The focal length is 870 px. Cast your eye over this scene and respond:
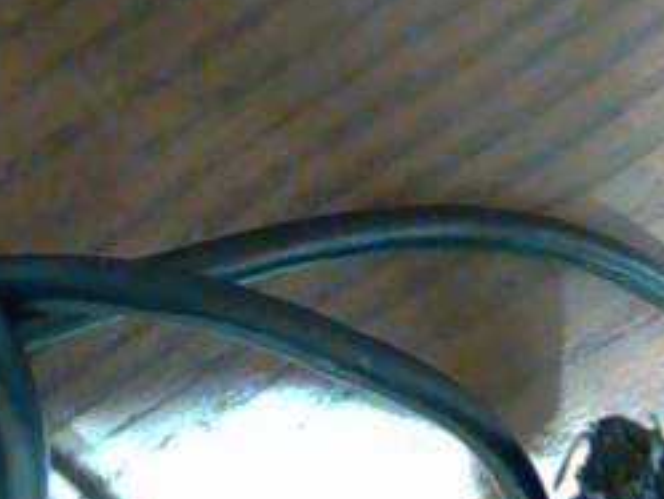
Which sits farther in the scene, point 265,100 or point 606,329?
point 606,329

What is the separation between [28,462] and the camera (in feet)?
0.26

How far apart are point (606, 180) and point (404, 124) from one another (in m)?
0.03

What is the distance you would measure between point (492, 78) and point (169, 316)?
1.65 inches

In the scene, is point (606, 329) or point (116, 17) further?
point (606, 329)

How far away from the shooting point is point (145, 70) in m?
0.08

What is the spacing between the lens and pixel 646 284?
0.11 meters

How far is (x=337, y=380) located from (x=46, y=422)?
33mm

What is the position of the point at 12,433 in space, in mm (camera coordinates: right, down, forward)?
(-29, 17, 77)

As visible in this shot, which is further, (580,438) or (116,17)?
(580,438)

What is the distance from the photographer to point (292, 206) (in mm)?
93

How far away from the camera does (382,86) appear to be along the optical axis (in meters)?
0.09

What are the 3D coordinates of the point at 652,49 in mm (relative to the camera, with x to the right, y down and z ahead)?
(34, -22, 97)

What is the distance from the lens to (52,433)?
9.4 centimetres

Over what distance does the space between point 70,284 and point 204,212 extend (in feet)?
0.06

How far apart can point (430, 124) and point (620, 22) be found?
0.88 inches

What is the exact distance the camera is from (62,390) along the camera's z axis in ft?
0.30

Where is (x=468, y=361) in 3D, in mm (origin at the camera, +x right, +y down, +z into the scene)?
(15, 13, 106)

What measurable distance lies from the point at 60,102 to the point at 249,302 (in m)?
0.03

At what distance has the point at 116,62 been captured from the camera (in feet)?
0.27

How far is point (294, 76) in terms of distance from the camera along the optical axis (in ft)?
0.29
